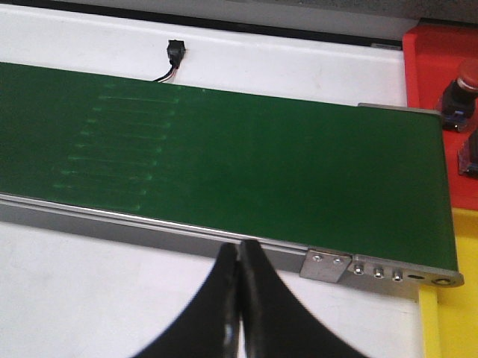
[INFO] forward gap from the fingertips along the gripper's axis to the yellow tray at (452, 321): 14.7 cm.
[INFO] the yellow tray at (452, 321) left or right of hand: Right.
